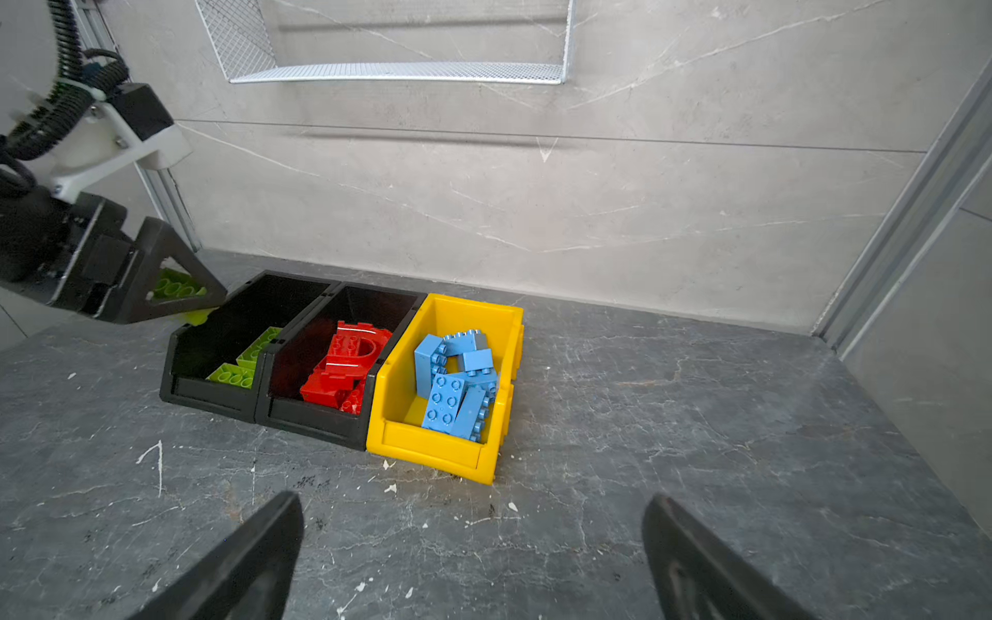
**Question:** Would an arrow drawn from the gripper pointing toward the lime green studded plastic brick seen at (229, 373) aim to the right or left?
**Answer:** left

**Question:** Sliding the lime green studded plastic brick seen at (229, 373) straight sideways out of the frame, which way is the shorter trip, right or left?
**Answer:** left

